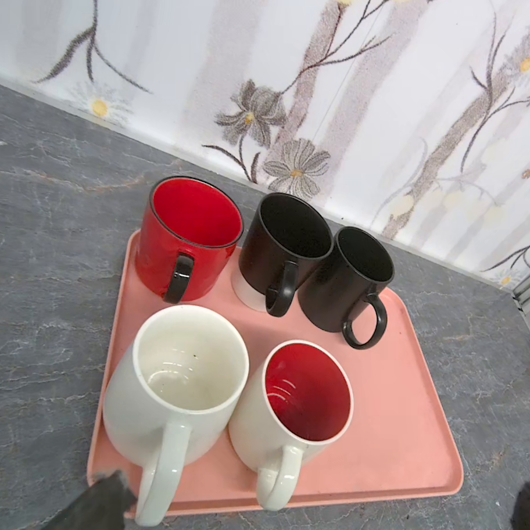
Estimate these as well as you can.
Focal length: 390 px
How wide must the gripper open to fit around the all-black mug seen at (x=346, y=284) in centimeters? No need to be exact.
8 centimeters

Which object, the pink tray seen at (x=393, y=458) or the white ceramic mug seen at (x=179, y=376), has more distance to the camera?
The pink tray

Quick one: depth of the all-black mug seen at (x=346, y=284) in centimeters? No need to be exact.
43 centimeters

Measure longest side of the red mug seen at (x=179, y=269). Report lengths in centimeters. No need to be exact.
11 centimeters

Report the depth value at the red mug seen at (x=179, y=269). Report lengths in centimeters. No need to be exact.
32 centimeters

